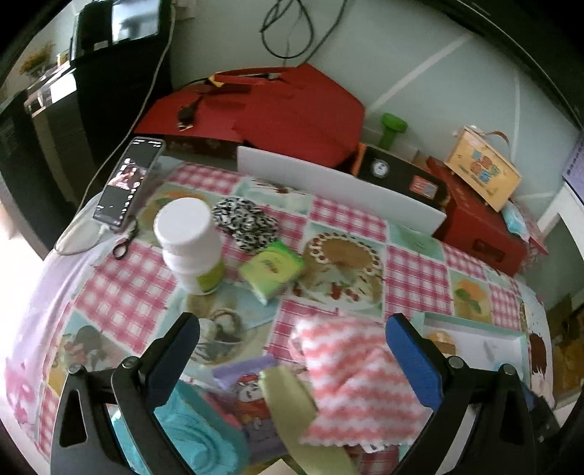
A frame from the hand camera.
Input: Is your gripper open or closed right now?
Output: Open
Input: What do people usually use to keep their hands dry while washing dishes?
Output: Rubber gloves
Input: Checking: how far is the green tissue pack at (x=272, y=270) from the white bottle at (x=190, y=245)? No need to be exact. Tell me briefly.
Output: 10 centimetres or so.
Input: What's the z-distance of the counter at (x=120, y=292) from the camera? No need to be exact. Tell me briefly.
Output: 21 centimetres from the camera.
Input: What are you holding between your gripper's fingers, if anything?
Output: Nothing
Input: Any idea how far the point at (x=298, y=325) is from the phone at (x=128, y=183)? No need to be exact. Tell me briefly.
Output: Roughly 32 centimetres in a straight line.
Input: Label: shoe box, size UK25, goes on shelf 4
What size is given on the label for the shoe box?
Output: The label gives the size as UK25.
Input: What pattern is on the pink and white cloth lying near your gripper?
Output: Zigzag stripes
